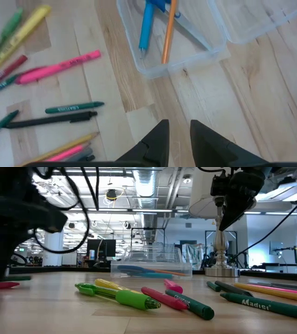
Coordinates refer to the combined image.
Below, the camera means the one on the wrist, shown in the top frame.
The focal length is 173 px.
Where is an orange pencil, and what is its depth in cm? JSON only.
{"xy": [169, 31], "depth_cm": 26.3}
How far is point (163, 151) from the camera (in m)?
0.068
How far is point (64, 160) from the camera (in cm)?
24.2
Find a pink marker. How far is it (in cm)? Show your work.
Position in the image: (60, 67)
Edge pixels: (15, 81), (100, 53)
Size in the image = sqrt((100 - 15)**2 + (81 - 53)**2) = 89 px
Physical size ~ 14.1 cm
Distance = focal length * physical size / size in the image = 173 * 14.1 / 89 = 27.4 cm
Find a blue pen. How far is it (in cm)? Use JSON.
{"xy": [147, 24], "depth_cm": 26.3}
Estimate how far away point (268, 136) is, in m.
0.231
